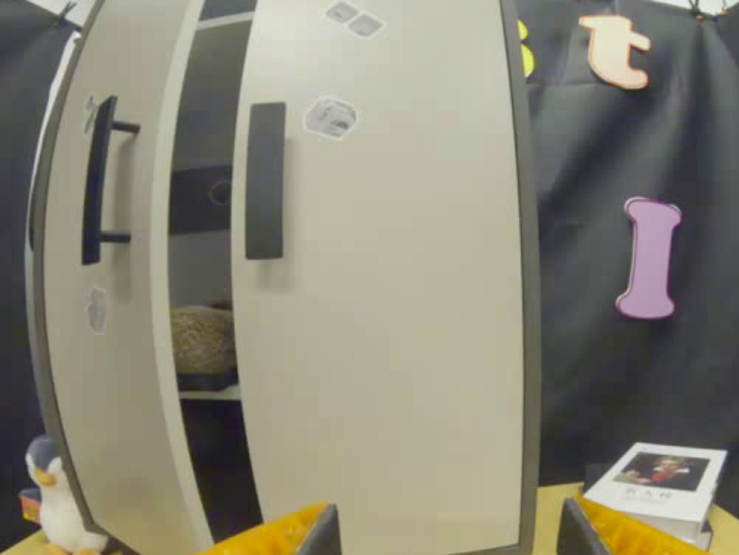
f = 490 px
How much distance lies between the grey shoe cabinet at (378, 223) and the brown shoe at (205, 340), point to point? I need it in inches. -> 7.7 inches
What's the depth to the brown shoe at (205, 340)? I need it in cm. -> 41.0 centimetres
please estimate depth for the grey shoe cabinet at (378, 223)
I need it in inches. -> 15.5 inches
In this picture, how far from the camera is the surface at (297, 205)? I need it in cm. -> 39.3 centimetres
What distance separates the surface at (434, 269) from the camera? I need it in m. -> 0.395 metres
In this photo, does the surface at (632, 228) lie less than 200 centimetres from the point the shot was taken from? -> yes
